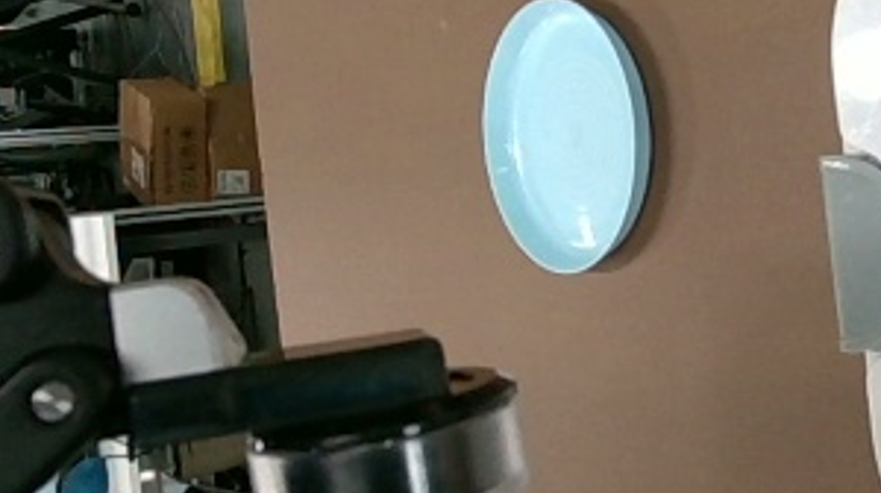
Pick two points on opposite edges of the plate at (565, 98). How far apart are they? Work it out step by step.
Actual size: about 18.5 cm
Edge pixels: (566, 1), (566, 274)
Apparent size = 274 - 1 = 273 px
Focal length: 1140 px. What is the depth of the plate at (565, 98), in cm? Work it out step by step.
Depth = focal length * actual size / apparent size = 1140 * 18.5 / 273 = 77.3 cm
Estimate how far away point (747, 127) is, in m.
0.637
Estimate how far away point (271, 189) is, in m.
1.317
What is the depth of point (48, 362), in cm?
12.9
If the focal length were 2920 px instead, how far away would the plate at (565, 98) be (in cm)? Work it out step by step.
Depth = focal length * actual size / apparent size = 2920 * 18.5 / 273 = 197.9 cm
